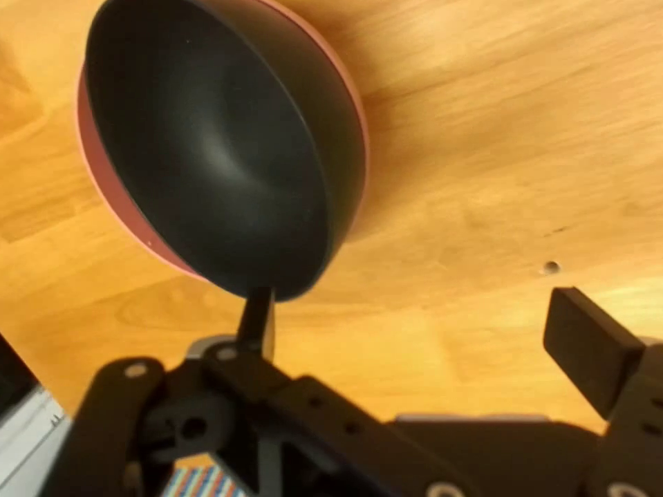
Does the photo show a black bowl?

Yes

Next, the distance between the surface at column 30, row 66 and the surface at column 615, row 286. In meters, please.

0.422

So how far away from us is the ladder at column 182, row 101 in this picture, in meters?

No ladder visible

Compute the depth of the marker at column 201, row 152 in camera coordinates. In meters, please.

Can't see any marker

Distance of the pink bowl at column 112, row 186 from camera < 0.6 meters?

Yes

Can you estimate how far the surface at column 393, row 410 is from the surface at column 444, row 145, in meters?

0.238

